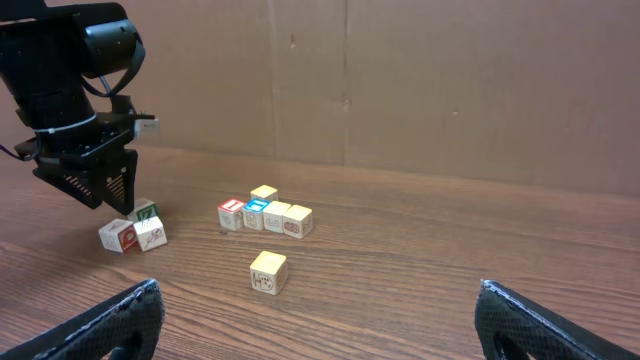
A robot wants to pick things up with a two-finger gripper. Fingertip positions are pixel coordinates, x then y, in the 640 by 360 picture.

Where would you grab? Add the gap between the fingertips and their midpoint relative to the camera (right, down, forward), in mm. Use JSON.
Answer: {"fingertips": [[240, 294], [299, 269]], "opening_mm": 70, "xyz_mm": [-49, 111, 351]}

